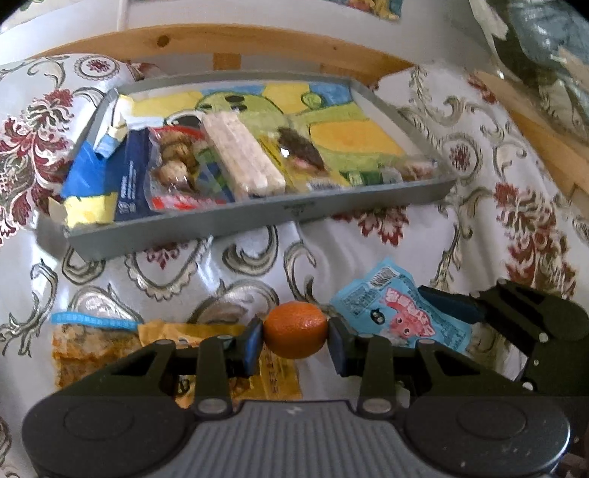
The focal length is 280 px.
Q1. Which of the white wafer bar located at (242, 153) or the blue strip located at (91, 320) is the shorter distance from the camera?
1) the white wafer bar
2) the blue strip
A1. 2) the blue strip

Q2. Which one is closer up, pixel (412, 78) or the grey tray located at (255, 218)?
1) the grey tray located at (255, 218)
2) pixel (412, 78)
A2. 1) the grey tray located at (255, 218)

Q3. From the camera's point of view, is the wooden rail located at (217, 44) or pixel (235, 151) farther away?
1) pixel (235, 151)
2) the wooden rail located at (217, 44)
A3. 2) the wooden rail located at (217, 44)

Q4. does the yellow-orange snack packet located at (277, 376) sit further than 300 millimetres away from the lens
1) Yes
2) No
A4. 2) No

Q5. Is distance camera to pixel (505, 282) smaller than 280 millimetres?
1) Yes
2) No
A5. 1) Yes

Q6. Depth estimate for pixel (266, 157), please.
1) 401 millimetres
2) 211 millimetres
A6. 2) 211 millimetres

